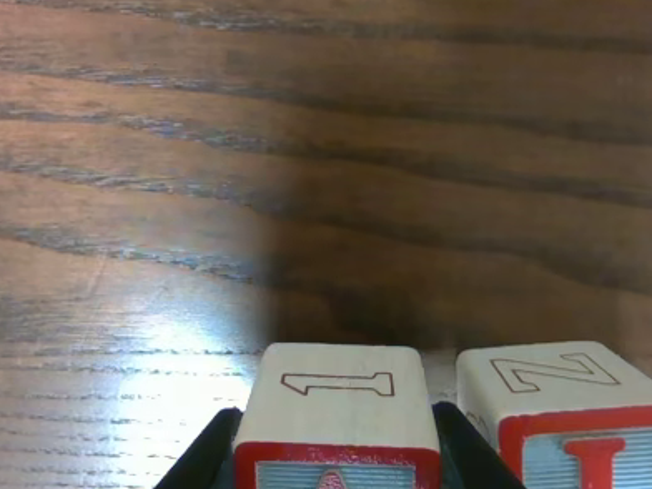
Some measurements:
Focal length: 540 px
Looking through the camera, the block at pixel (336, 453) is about seventy-three millimetres away.
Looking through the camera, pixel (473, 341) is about one hundred thirteen millimetres away.
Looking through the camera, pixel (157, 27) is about one hundred six millimetres away.
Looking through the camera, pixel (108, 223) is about one hundred twelve millimetres away.
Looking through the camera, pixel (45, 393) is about one hundred seventeen millimetres away.
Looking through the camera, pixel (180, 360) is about one hundred fifteen millimetres away.
